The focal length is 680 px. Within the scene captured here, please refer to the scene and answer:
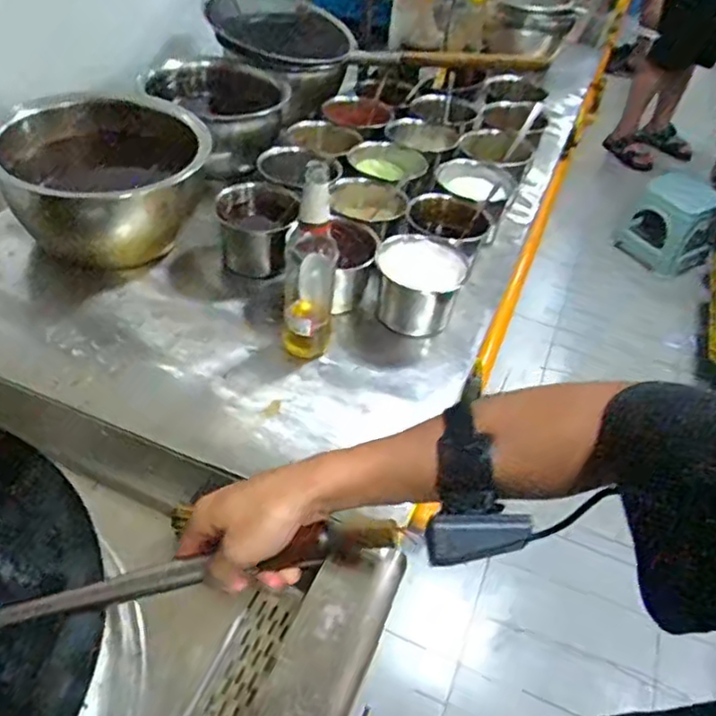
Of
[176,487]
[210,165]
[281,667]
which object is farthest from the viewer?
[210,165]

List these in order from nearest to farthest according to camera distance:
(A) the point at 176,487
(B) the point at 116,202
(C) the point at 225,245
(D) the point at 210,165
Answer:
(A) the point at 176,487 < (B) the point at 116,202 < (C) the point at 225,245 < (D) the point at 210,165

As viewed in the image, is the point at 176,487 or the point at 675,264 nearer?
the point at 176,487

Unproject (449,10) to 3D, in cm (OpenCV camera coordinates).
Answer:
(17.9, -67.9, 132.6)

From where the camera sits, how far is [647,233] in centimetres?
217.7

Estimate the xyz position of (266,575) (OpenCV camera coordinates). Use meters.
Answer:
(-0.065, 0.154, 0.485)

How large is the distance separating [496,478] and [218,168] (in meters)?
0.877

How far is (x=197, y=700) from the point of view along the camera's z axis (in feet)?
2.115

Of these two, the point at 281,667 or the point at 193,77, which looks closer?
the point at 281,667

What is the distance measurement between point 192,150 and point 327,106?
340 millimetres

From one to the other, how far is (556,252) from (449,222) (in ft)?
3.485

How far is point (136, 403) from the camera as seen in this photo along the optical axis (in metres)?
0.929

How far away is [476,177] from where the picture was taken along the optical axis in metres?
1.126

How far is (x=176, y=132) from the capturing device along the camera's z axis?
101.5cm

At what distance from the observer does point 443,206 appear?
1017mm

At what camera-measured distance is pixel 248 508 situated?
45.2 centimetres

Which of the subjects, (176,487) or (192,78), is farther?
(192,78)

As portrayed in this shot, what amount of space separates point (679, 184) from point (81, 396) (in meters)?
1.837

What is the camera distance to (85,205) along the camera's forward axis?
92.2 centimetres

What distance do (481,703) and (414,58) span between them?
1.191 metres

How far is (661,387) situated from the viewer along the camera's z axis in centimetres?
42.7

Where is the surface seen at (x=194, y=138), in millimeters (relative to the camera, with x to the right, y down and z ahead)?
(-246, -330, 1023)

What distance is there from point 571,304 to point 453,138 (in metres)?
0.972
